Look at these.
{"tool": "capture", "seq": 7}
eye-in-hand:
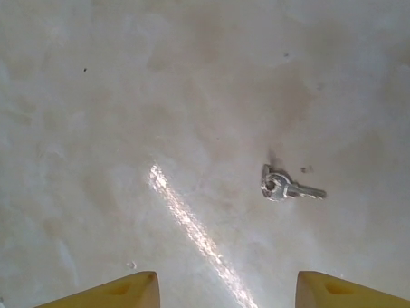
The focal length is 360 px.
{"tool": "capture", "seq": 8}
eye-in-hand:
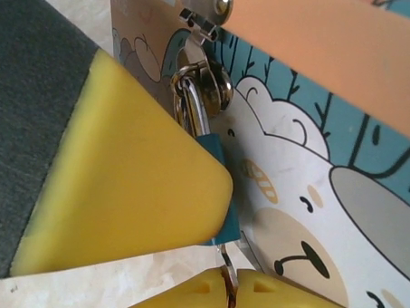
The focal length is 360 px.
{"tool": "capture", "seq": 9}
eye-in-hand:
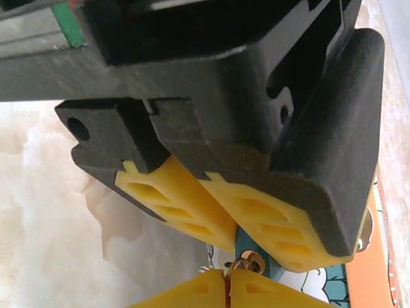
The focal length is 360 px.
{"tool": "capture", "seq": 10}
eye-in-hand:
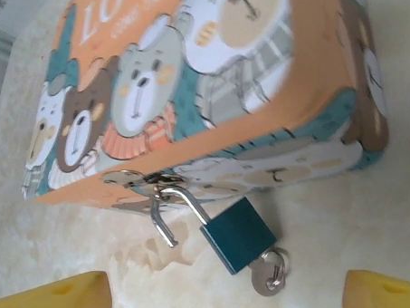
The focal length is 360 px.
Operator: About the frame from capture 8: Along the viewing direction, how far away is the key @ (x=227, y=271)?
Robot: 86 millimeters
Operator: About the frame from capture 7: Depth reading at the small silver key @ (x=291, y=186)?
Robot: 169 millimeters
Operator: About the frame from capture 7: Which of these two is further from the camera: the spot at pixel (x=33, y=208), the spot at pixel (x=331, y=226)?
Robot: the spot at pixel (x=33, y=208)
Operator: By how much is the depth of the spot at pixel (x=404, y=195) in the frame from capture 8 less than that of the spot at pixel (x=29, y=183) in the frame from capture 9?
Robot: 119 millimeters
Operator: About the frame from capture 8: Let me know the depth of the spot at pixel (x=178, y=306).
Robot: 72 millimeters
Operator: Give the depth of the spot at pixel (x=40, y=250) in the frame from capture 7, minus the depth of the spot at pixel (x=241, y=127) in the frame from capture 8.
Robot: 125 millimeters
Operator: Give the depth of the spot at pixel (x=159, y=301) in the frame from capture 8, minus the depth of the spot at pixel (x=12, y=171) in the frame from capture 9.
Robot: -90 millimeters
